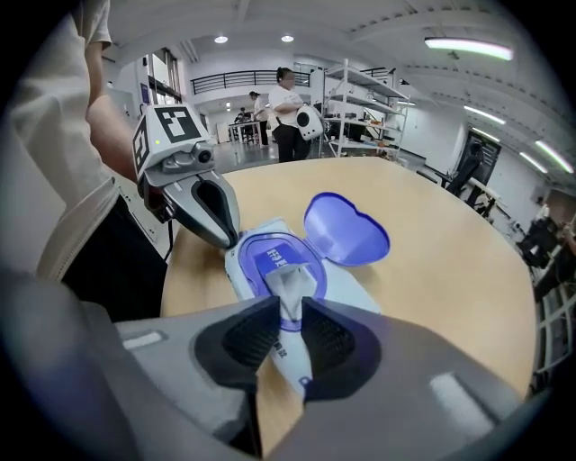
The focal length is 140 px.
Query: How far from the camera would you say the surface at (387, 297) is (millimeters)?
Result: ~154 millimeters.
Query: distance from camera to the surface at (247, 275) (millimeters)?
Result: ~148 millimeters.
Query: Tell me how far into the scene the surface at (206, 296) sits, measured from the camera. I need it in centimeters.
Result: ~16.6 centimeters.
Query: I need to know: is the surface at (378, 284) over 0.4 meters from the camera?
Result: No.
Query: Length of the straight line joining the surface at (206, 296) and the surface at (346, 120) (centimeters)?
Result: ~276.2 centimeters.
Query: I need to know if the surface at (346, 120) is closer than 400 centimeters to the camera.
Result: Yes.
